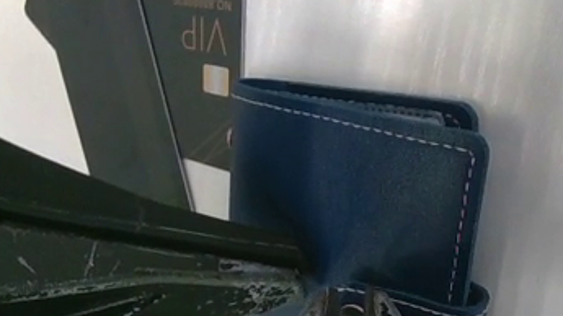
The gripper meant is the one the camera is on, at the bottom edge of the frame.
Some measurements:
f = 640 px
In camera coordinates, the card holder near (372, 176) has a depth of 15.1 centimeters.
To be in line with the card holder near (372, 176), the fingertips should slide 0.5 centimeters to the right.
